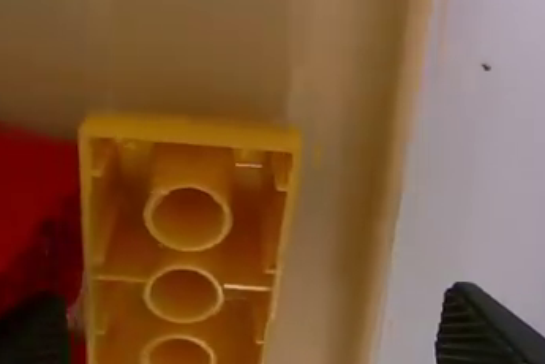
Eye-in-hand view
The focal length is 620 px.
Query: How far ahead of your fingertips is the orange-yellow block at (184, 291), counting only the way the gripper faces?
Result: 1.1 centimetres.
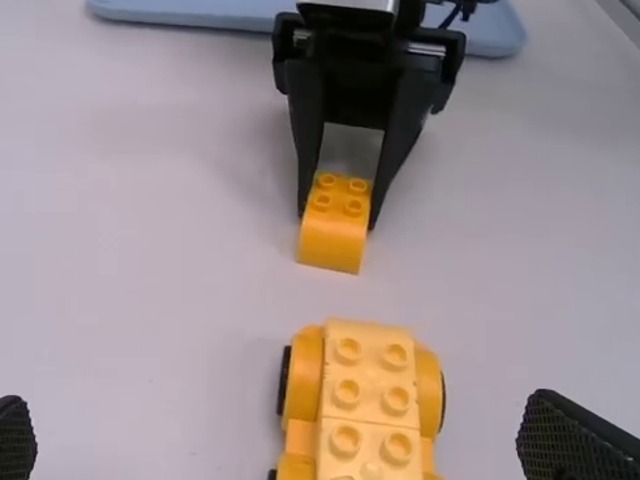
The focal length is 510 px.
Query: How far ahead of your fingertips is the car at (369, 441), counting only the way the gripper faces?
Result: 4.4 centimetres.
